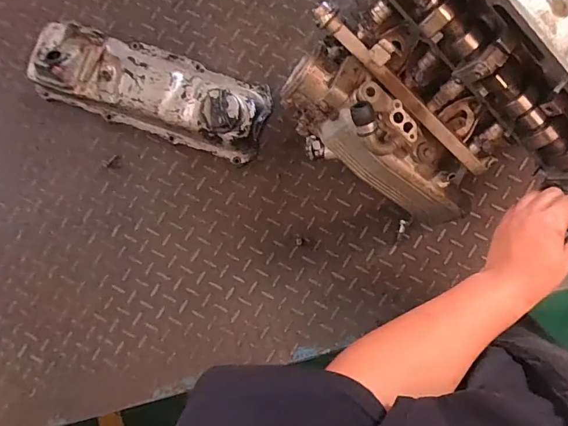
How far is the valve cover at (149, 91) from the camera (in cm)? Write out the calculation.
Endpoints: (32, 49), (262, 128)
True span ≈ 40.3 cm
Apparent span = √((262 - 32)² + (128 - 49)²) = 243 px
Focal length ≈ 410 px
Distance from the camera = focal length × true span / apparent span = 410 × 40.3 / 243 = 68.0 cm
